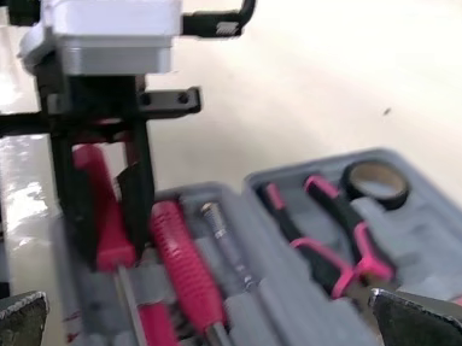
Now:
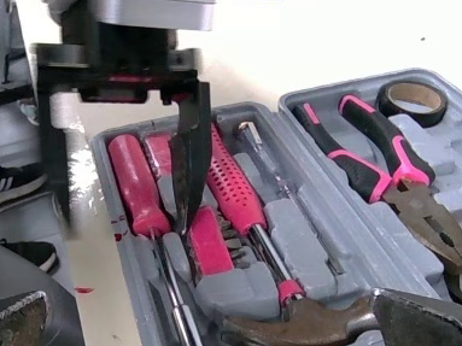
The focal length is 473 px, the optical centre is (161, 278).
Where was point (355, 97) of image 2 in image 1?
[319, 177]
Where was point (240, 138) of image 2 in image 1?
[202, 220]
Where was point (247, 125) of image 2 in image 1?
[210, 207]
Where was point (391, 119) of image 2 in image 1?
[354, 204]
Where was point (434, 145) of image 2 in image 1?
[397, 233]
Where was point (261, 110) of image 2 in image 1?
[225, 191]
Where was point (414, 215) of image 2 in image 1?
hidden
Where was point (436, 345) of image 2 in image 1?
on the gripper
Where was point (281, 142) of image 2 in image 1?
[243, 229]
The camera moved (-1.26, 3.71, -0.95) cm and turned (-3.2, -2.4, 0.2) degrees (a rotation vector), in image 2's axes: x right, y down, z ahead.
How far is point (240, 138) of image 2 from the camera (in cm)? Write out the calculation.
Match in image 1: (202, 220)
Lens distortion: small
Corrected for the turn = (202, 220) rotated by (3.2, 2.4, -0.2) degrees = (222, 192)
Disparity in y = 192 - 138 = 54 px
Pixels from centre = 192 - 278 = -86 px
Depth = (focal length * move down - pixels from centre * move ahead) / disparity = (473 * 3.71 - (-86) * (-0.95)) / 54 = (1754.83 - 81.7) / 54 = 1673.13 / 54 = 31.0 cm
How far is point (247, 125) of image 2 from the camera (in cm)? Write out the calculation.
Match in image 1: (210, 207)
Lens distortion: small
Corrected for the turn = (210, 207) rotated by (3.2, 2.4, -0.2) degrees = (230, 179)
Disparity in y = 179 - 125 = 54 px
Pixels from centre = 179 - 278 = -99 px
Depth = (focal length * move down - pixels from centre * move ahead) / disparity = (473 * 3.71 - (-99) * (-0.95)) / 54 = (1754.83 - 94.05) / 54 = 1660.78 / 54 = 30.8 cm
